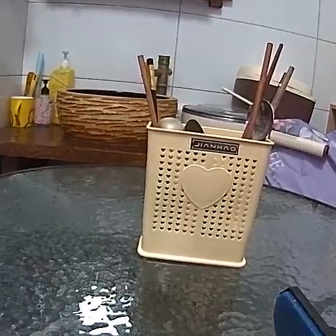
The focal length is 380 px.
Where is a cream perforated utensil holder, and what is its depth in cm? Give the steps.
Pixel: (201, 195)
Endpoints: (145, 189), (258, 201)
Span in the image = sqrt((258 - 145)^2 + (201 - 189)^2) = 114 px
Real span: about 13.2 cm
Depth = focal length * real span / span in the image = 380 * 13.2 / 114 = 44.0 cm
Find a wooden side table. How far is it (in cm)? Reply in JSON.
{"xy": [31, 142], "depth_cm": 108.3}
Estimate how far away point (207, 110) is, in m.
1.078
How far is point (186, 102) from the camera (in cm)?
145.9
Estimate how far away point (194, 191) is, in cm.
42.2
